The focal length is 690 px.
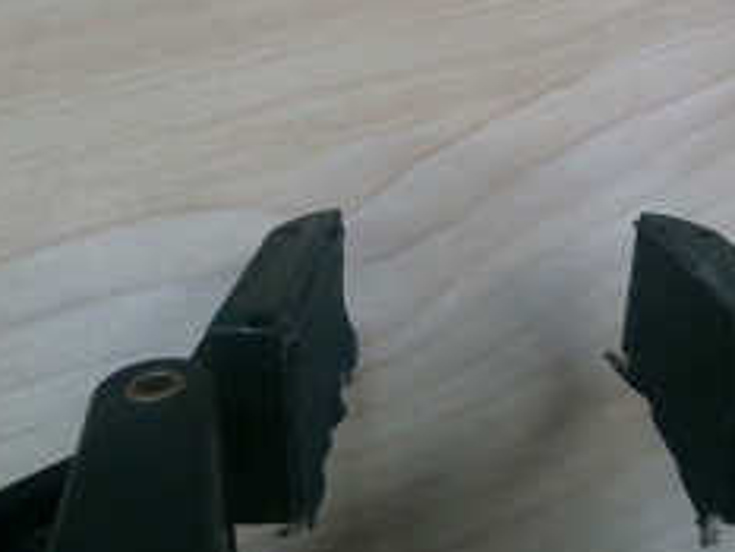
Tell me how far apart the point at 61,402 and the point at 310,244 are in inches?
3.27

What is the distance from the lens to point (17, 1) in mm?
187

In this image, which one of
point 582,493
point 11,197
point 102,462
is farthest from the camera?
point 11,197

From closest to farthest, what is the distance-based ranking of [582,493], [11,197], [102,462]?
[102,462] < [582,493] < [11,197]

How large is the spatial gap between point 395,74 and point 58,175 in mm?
86

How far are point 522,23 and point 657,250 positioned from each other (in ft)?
0.36

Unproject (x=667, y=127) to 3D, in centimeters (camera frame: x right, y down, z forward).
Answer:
(7.7, -3.8, 16.8)

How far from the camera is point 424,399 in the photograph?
5.82 inches

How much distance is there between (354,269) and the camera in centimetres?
15.8

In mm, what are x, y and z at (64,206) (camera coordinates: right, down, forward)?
(-70, -16, 165)

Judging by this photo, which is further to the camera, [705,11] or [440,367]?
[705,11]

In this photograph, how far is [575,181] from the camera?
0.16 meters

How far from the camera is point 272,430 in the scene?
0.08 meters

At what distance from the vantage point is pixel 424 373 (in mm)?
149

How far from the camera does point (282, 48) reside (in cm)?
18.0

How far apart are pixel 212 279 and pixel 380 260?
38 millimetres

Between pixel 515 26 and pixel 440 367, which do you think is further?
pixel 515 26

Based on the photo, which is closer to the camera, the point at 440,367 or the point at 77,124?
the point at 440,367

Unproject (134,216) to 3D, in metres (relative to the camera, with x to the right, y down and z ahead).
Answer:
(-0.054, -0.014, 0.164)

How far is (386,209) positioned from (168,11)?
0.08 metres

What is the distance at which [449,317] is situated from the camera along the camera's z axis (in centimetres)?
15.3

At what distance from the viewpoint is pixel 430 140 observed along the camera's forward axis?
0.17 metres

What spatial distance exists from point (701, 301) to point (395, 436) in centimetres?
8.0
